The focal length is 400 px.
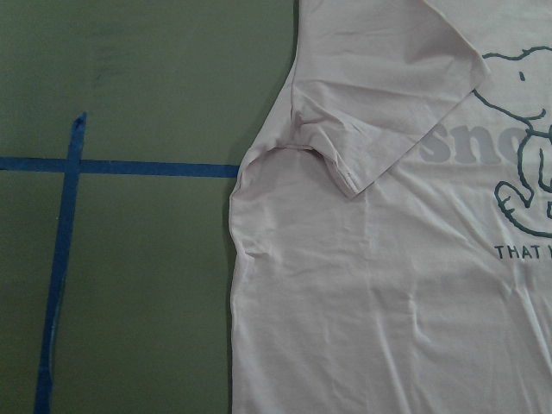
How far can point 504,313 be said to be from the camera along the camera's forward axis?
293 mm

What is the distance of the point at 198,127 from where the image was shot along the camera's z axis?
0.30m

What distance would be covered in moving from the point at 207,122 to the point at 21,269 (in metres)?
0.16

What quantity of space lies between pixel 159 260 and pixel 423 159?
0.21 m

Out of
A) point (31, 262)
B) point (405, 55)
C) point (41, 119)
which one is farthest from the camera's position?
point (405, 55)

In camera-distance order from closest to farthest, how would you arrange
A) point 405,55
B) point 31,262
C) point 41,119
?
1. point 31,262
2. point 41,119
3. point 405,55

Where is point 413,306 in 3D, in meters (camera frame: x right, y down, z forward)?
(0.099, 0.070, 0.289)

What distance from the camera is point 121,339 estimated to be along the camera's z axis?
26.5cm

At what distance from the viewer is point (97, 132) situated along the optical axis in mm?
296

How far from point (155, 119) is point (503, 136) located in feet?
0.91

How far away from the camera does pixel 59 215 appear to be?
0.28m

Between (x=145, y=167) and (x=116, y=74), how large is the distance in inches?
3.13

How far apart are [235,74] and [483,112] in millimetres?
206

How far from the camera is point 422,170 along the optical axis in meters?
0.31

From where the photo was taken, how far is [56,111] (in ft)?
0.97

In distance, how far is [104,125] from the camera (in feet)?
0.98

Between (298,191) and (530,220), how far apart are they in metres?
0.18

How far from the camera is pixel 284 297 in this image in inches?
11.06

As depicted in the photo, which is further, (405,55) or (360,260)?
(405,55)

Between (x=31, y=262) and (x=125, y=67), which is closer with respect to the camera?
(x=31, y=262)

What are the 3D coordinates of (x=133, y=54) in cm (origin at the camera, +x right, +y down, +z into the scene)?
(-11.2, -12.1, 31.3)

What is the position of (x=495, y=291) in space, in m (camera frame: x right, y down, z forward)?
(0.162, 0.061, 0.296)

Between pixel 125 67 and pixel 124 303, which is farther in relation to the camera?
pixel 125 67
